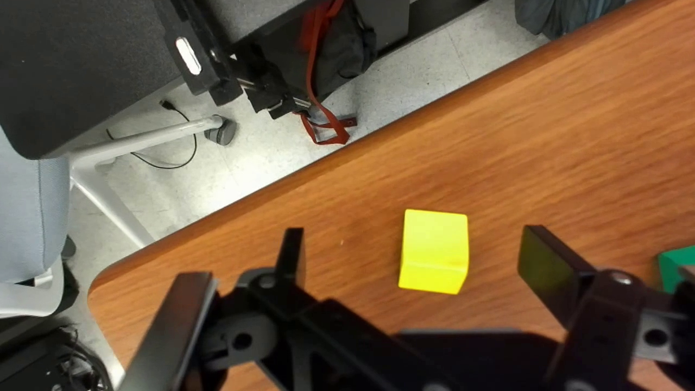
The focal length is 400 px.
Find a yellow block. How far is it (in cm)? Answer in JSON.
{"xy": [434, 249], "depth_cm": 18.1}
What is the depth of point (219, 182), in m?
0.996
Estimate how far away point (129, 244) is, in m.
1.061
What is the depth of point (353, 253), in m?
0.203
